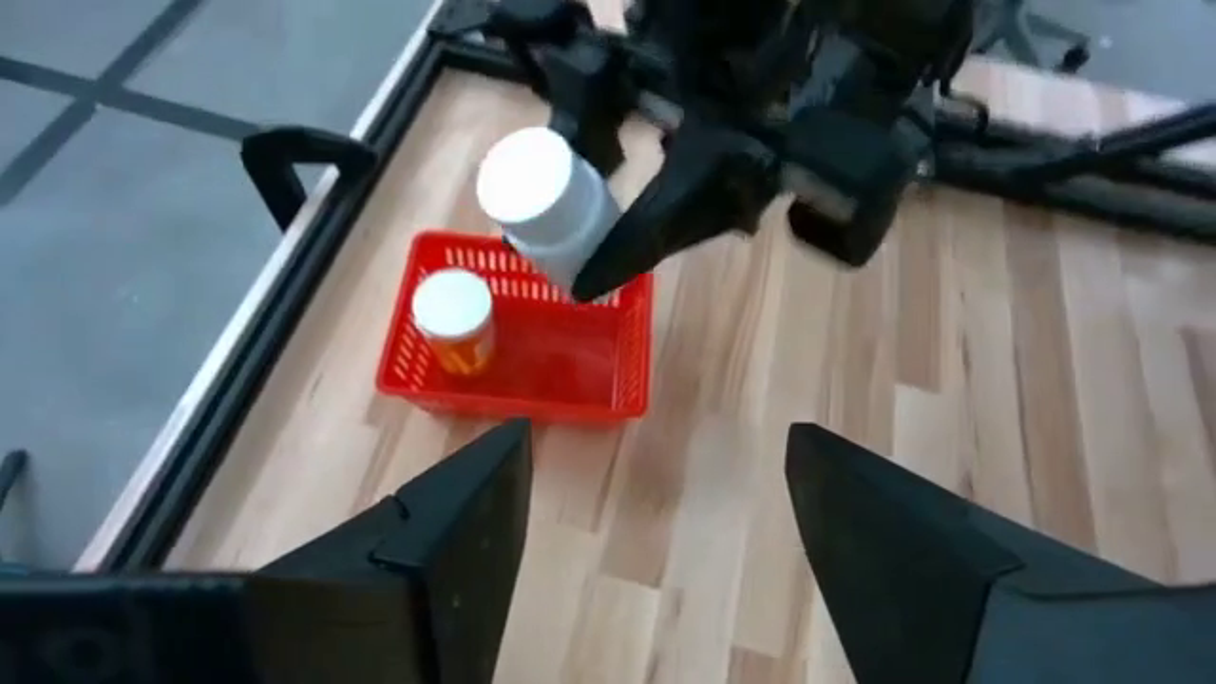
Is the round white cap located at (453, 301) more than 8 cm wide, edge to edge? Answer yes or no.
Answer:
no
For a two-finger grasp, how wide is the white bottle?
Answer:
about 4.9 cm
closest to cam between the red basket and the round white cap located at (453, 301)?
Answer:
the round white cap
